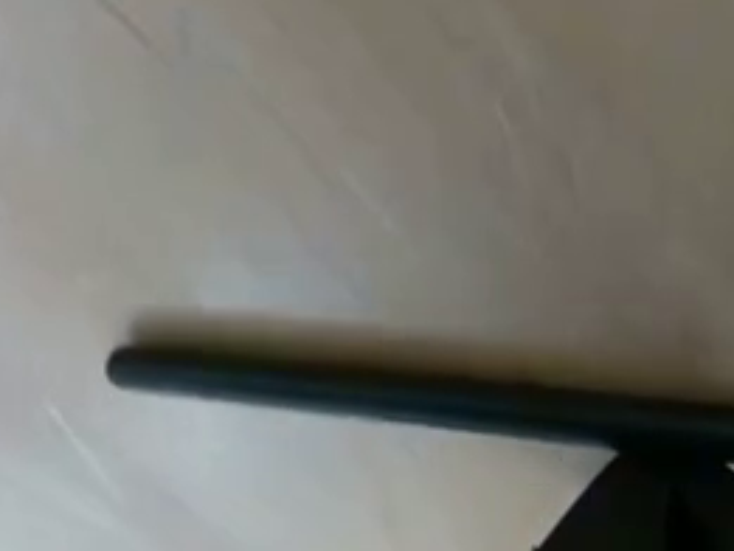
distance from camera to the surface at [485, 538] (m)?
Approximately 0.117 m
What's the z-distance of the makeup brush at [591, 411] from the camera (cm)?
Approximately 9.0 cm
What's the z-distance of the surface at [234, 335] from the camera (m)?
Approximately 0.103 m
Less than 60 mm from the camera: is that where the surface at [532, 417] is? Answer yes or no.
No
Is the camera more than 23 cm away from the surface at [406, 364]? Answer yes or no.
No
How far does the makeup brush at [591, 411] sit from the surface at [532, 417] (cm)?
Approximately 0.6 cm
